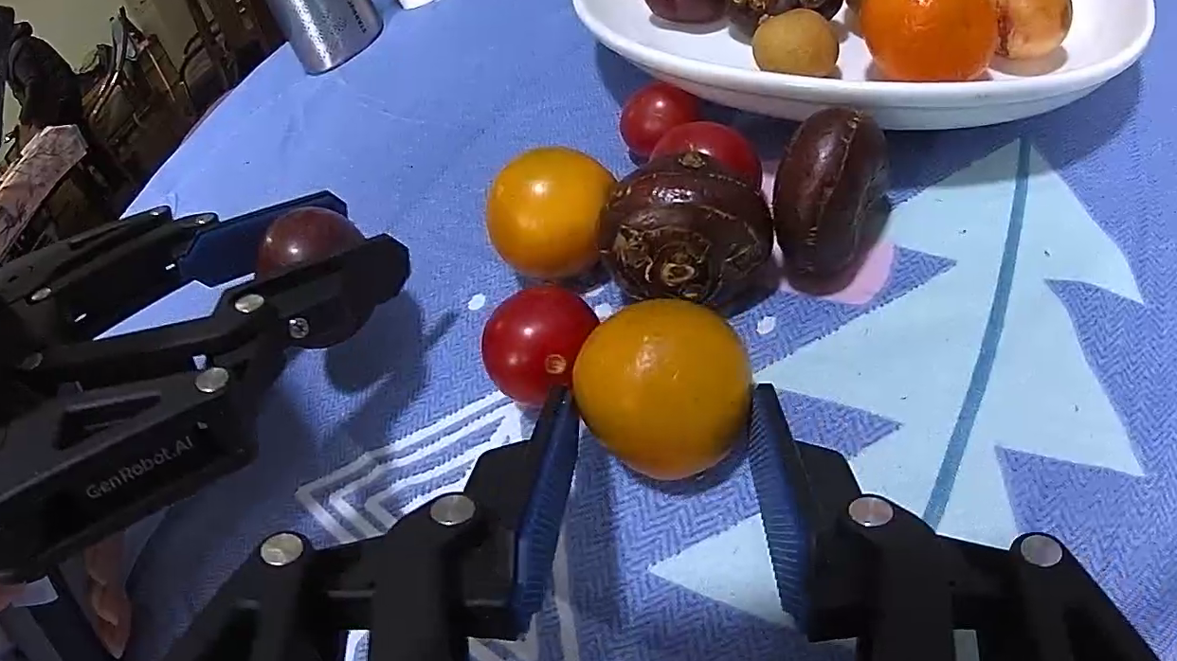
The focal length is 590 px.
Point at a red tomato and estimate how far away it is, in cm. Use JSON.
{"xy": [538, 343], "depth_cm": 12.8}
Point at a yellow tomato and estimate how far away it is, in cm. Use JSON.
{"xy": [661, 385], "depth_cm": 10.8}
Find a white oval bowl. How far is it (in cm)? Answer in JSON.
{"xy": [1116, 24], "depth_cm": 16.3}
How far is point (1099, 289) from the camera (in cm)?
12.7
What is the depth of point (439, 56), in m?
0.31
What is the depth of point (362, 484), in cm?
14.0
